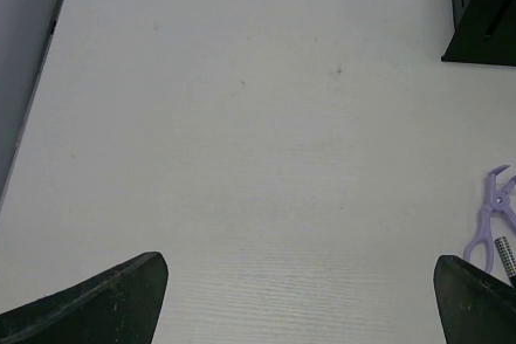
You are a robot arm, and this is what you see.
If the gripper slid straight sideways into the scissors at pixel (497, 198), which side of the scissors at pixel (497, 198), as the camera sees it, would not take the hit, right or left?
=> Right.
Swinging the camera left or right: which one points it more away from the scissors at pixel (497, 198)?
=> Left.
